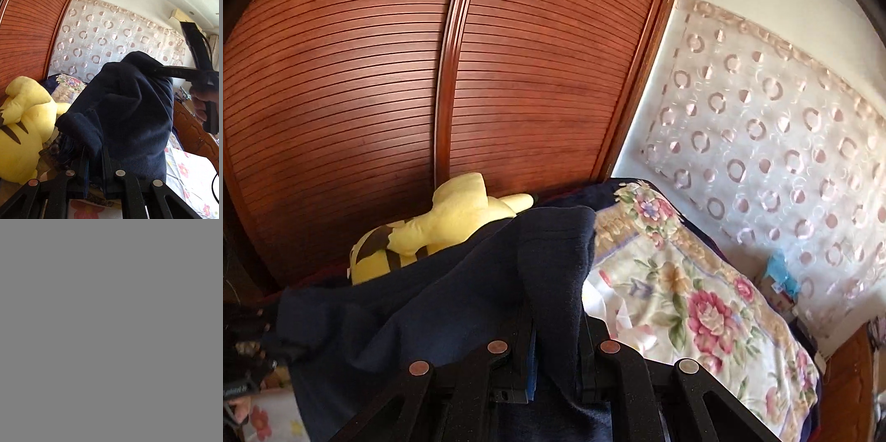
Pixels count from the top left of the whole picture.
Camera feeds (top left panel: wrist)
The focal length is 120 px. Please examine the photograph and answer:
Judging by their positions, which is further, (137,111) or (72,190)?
(137,111)

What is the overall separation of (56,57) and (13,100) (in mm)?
1807

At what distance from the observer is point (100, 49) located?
1725mm

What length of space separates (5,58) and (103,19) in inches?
64.87

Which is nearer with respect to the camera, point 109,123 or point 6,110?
point 109,123

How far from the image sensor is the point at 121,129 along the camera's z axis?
13.7cm

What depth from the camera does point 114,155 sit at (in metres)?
0.114

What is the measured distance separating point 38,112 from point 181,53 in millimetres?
2326

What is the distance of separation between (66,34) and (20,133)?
186.3 centimetres

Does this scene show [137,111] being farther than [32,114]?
No

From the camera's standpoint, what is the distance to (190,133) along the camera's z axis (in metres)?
1.440

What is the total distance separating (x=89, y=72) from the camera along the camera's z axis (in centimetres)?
188.8

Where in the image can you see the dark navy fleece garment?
(128,116)

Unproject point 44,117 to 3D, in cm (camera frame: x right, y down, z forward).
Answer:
(-20.9, 2.2, 35.1)

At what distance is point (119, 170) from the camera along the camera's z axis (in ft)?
0.245

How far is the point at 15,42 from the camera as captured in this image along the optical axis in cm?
41.3

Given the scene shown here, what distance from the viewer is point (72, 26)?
150.5 cm

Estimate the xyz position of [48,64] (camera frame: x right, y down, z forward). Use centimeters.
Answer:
(-54.0, -42.7, 95.8)
